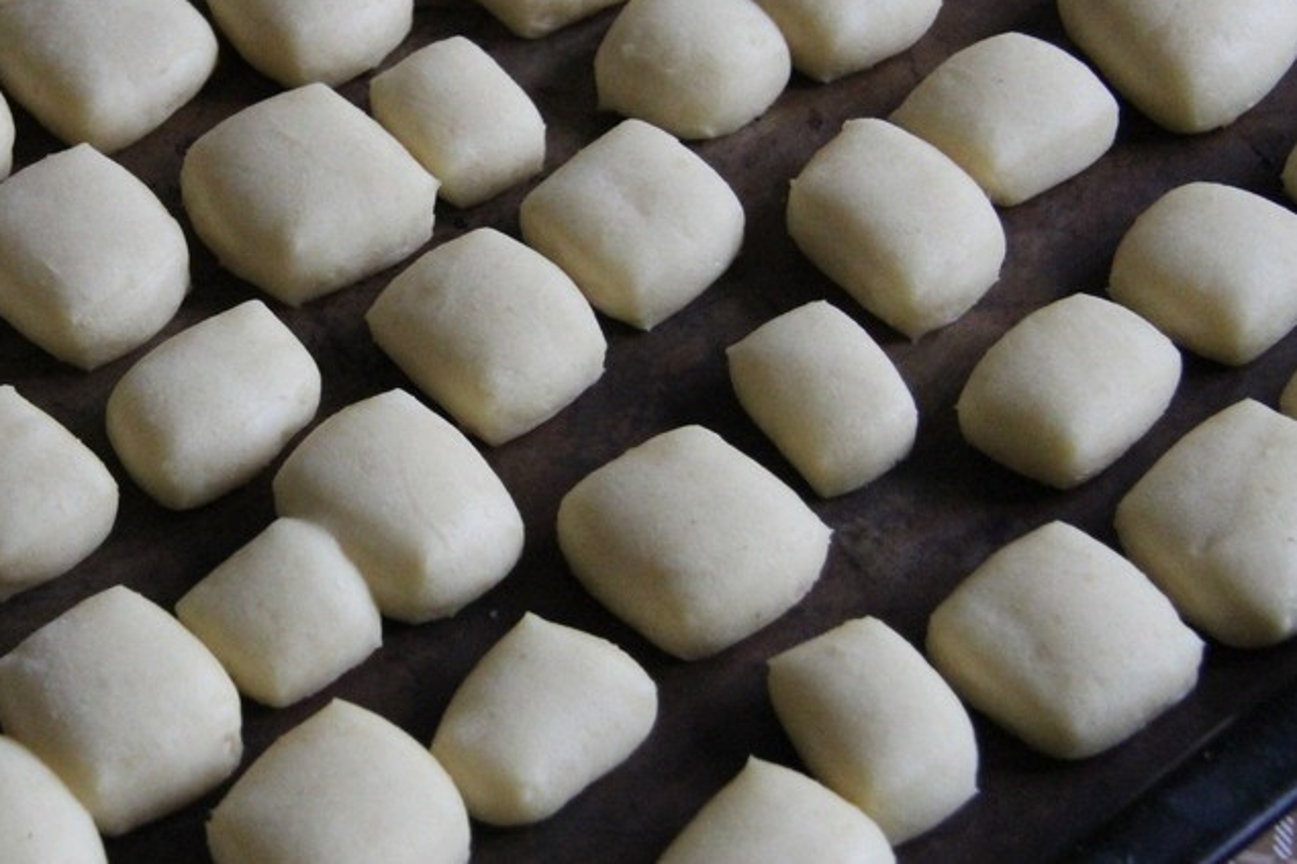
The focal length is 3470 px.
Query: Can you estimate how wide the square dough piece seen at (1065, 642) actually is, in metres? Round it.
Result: 0.04 metres
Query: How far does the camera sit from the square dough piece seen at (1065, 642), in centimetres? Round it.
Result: 48 centimetres
